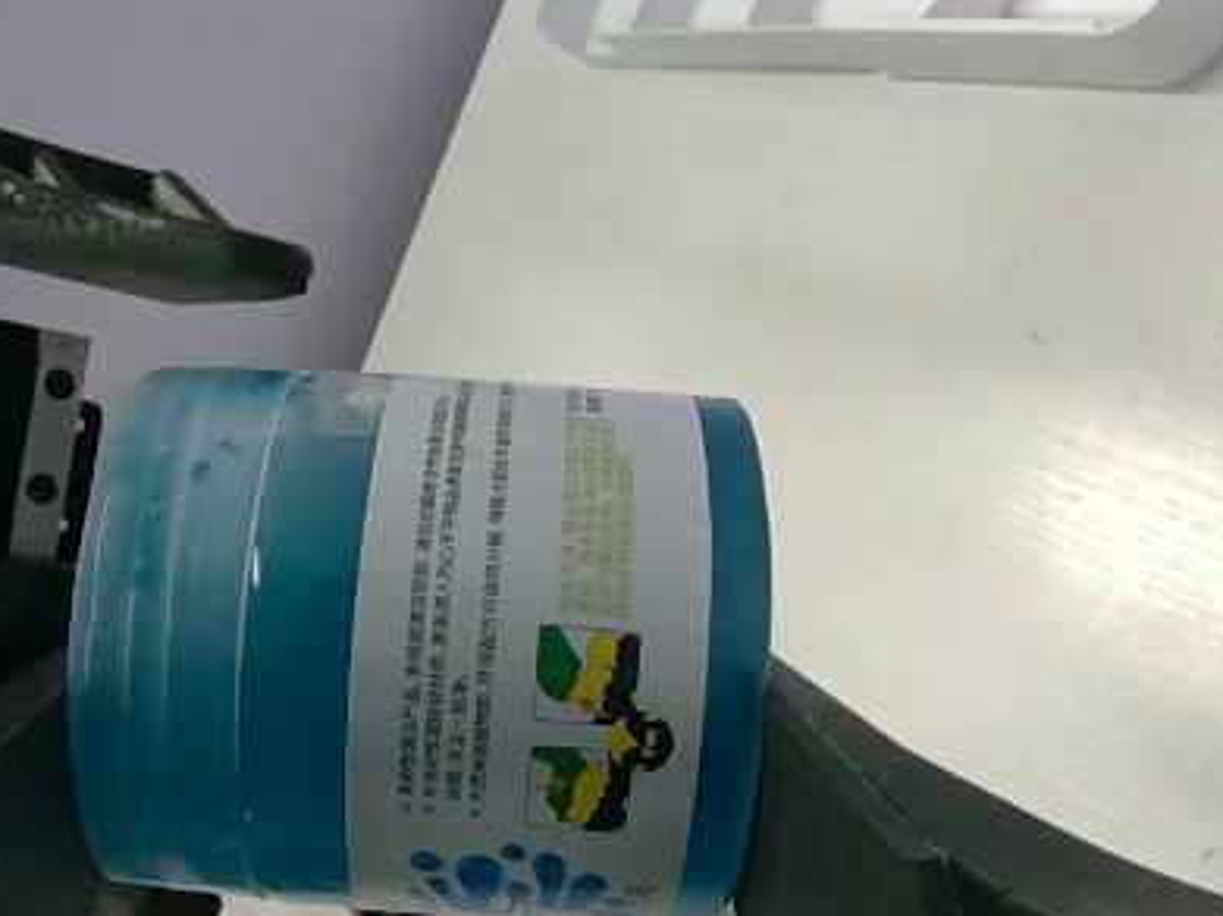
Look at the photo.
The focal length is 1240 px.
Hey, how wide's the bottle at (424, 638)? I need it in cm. 7.0
